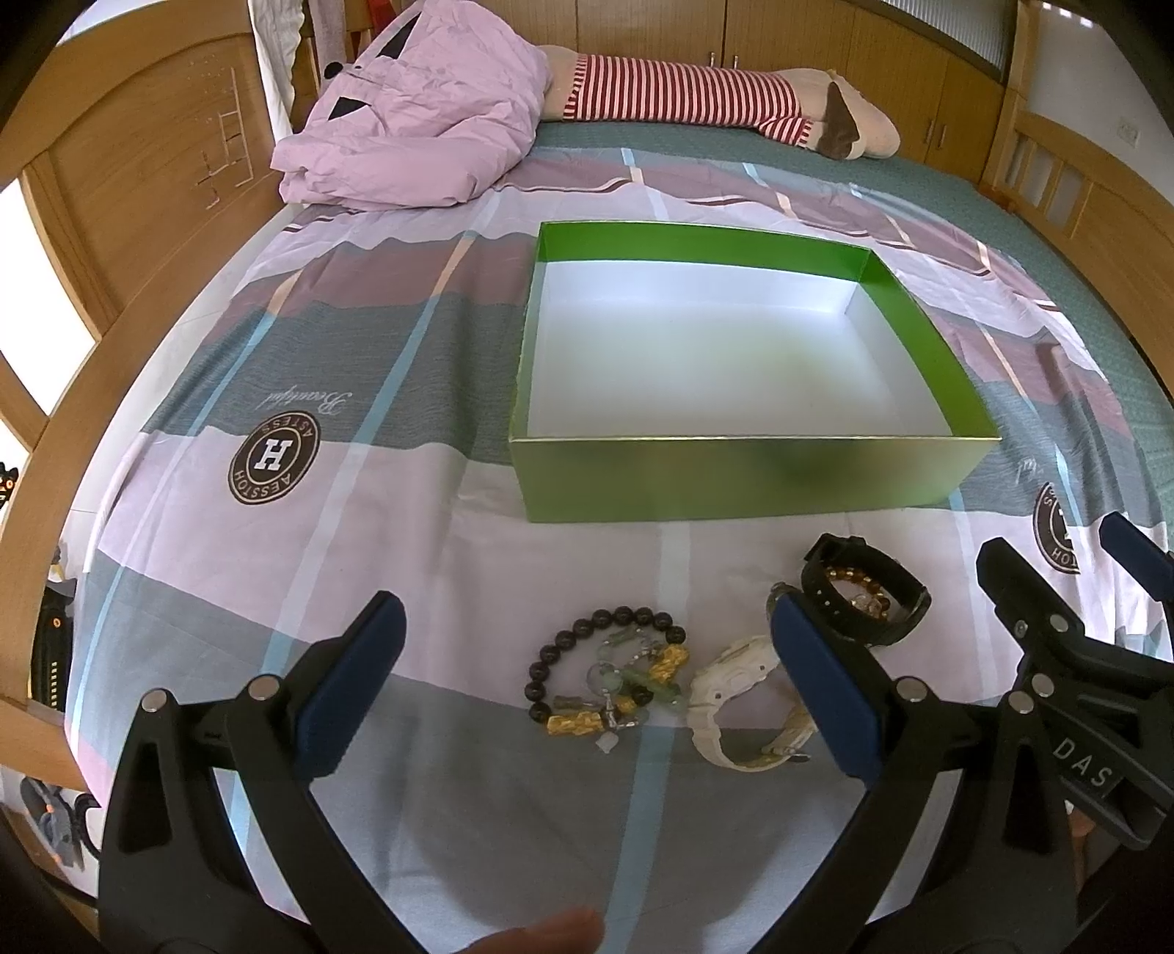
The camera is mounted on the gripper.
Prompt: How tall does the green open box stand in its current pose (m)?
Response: 0.071 meters

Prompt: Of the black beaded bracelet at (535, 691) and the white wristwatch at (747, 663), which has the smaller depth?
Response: The white wristwatch

